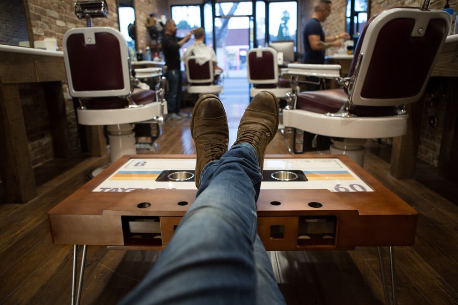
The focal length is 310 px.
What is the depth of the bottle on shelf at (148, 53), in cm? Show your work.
Edge pixels: (147, 46), (148, 60)
Physical size ~ 23.7 cm
Size in the image = sqrt((148 - 147)**2 + (60 - 46)**2) = 14 px
Distance from the camera = focal length * physical size / size in the image = 310 * 23.7 / 14 = 524.8 cm
